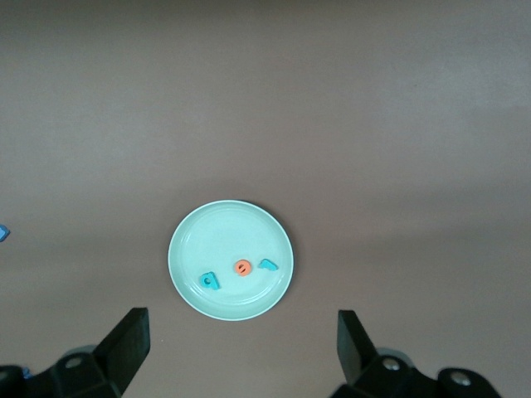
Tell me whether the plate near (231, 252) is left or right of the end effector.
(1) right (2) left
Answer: (2) left
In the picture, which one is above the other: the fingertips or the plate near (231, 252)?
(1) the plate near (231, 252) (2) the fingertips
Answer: (1) the plate near (231, 252)
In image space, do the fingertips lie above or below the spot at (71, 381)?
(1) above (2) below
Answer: (1) above
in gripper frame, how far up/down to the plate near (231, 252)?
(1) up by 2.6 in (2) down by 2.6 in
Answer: (2) down by 2.6 in
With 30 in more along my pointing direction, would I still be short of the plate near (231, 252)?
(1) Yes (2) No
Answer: (2) No
